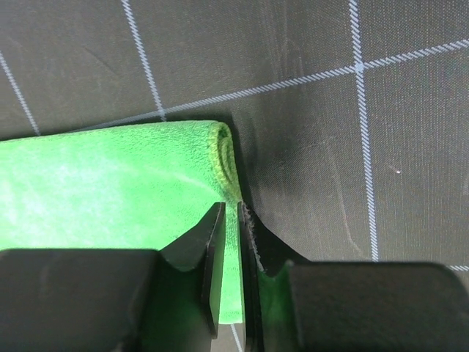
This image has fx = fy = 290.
Seen from the camera, the green towel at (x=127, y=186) lies at a depth of 18 cm.
The sideways correction needed to align the end effector with the green towel is 6 cm left.
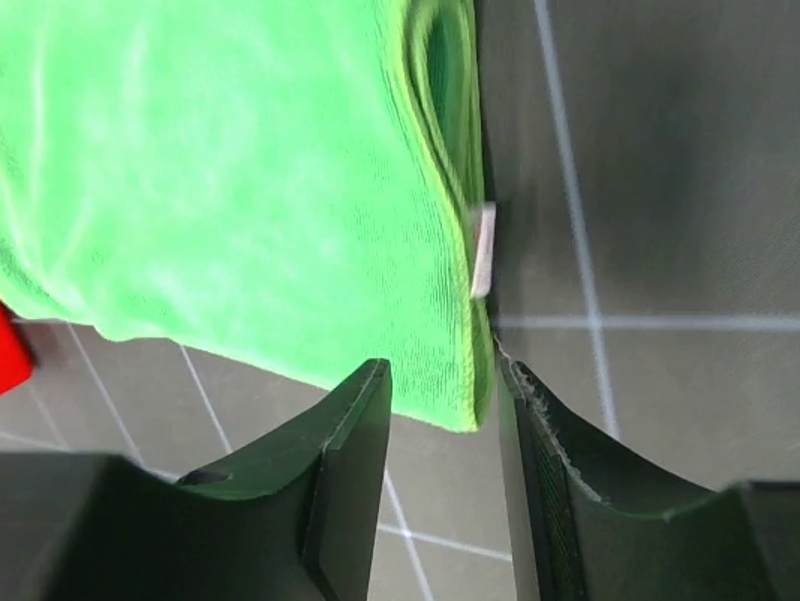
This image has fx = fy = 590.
Seen from the camera, the green towel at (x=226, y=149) lies at a depth of 19 cm.
The sideways correction needed to align the end effector with the green towel is 7 cm left.
